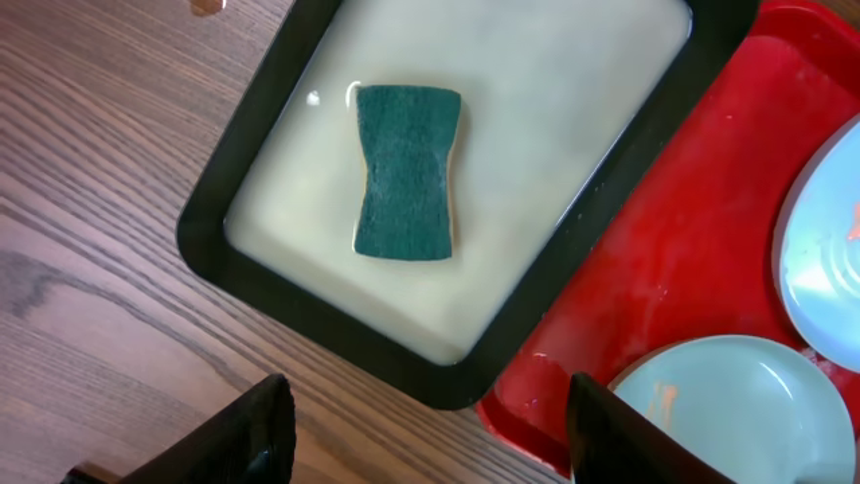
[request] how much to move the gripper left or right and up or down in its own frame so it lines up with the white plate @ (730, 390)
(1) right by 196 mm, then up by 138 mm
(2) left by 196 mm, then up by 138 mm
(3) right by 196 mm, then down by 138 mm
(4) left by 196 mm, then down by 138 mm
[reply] (3) right by 196 mm, then down by 138 mm
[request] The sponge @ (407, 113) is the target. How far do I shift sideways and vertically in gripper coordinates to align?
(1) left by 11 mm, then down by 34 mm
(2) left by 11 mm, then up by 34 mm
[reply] (2) left by 11 mm, then up by 34 mm
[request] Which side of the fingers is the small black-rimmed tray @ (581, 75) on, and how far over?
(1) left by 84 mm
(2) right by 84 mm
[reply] (2) right by 84 mm
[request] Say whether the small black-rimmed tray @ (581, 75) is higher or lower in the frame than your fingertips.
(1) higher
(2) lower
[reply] (1) higher
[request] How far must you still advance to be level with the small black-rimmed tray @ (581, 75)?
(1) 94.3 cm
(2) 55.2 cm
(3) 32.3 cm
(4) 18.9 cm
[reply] (4) 18.9 cm
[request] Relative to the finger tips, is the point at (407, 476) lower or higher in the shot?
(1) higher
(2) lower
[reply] (2) lower
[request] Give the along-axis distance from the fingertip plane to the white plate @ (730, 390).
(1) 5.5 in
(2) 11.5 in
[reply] (1) 5.5 in
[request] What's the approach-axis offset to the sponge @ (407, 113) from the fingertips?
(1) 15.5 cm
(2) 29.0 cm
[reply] (1) 15.5 cm
